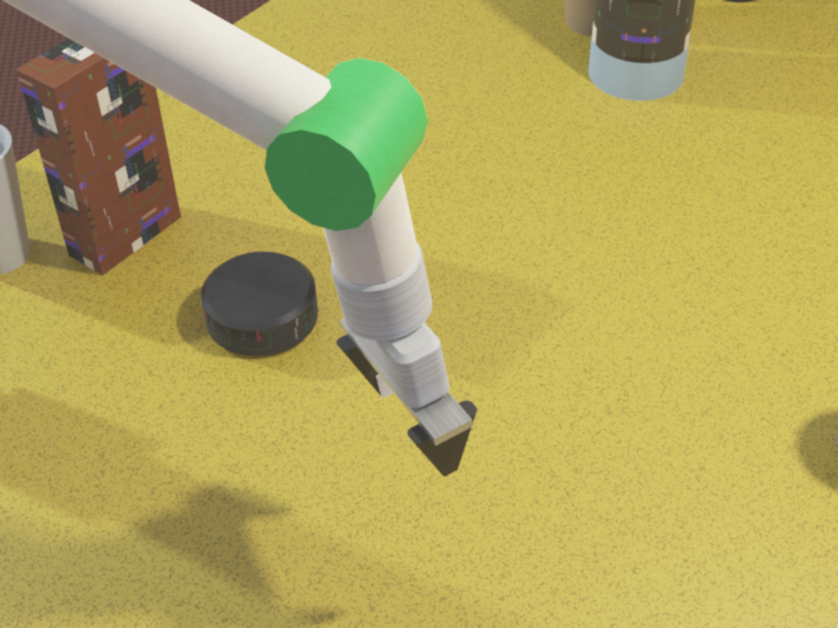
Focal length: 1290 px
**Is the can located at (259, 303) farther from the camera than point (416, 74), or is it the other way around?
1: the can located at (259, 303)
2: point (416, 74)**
2: point (416, 74)

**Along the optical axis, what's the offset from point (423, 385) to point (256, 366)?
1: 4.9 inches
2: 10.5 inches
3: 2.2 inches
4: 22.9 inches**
2: 10.5 inches

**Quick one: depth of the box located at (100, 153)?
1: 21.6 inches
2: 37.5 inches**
2: 37.5 inches

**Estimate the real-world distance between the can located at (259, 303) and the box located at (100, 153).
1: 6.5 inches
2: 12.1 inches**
1: 6.5 inches

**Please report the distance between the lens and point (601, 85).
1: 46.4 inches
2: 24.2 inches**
1: 46.4 inches

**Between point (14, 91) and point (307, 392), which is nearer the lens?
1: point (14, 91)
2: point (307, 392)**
2: point (307, 392)

